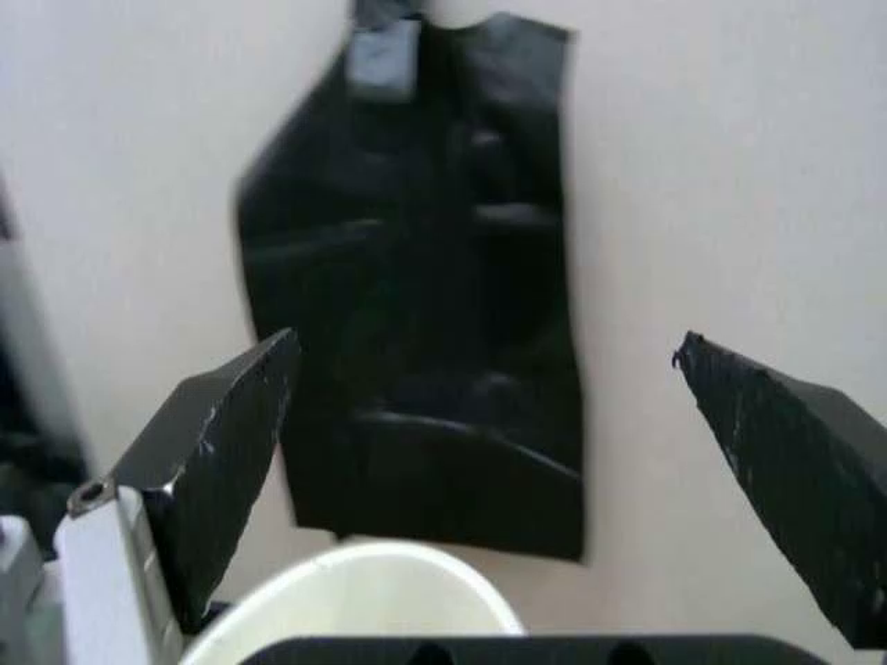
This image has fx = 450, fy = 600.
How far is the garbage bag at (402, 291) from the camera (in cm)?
40.7
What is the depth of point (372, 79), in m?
0.37
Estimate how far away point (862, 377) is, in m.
0.36
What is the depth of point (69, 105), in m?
0.54
